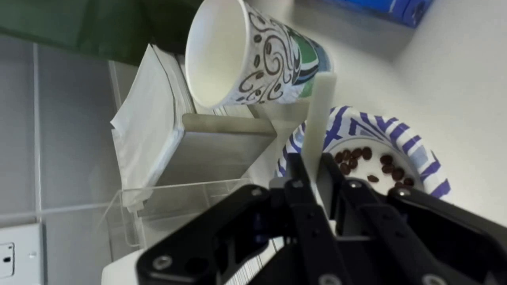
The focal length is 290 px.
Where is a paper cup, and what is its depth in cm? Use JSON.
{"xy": [254, 62], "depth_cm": 20.1}
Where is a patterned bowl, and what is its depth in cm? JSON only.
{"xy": [358, 130], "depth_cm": 23.2}
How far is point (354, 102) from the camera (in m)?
0.26
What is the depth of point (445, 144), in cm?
20.4
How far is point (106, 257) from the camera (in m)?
0.35
